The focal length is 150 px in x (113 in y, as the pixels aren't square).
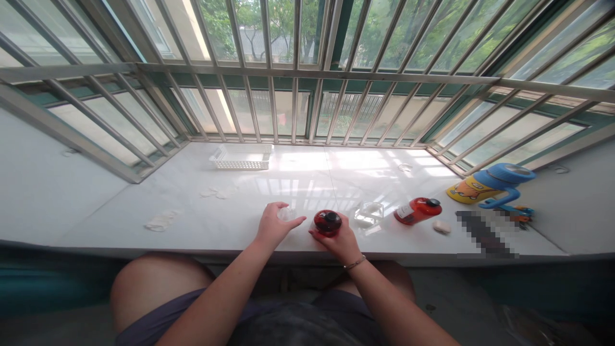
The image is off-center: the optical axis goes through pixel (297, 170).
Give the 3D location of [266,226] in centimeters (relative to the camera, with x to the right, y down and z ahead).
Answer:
(-7.9, 18.9, 38.0)

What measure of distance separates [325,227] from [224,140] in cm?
80.1

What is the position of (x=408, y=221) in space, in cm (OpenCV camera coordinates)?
(37.0, 22.4, 49.6)

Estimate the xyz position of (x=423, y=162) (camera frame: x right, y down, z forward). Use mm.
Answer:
(675, -61, 793)

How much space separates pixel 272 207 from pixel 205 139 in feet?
2.392

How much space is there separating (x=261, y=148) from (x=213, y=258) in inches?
25.15

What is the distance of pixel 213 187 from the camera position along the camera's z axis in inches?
23.11

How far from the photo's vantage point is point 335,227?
0.380m

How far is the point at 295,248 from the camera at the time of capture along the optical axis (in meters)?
0.421

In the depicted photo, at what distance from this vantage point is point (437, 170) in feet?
2.515

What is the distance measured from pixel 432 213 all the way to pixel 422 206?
3.7cm

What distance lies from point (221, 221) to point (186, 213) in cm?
12.6

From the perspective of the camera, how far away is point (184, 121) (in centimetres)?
81.1

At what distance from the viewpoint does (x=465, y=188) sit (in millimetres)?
541

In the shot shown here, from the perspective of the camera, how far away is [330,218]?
0.350 metres

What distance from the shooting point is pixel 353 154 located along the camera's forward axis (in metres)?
0.812

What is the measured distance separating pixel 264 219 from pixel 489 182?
0.721 metres

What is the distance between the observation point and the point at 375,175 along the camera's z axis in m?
0.678
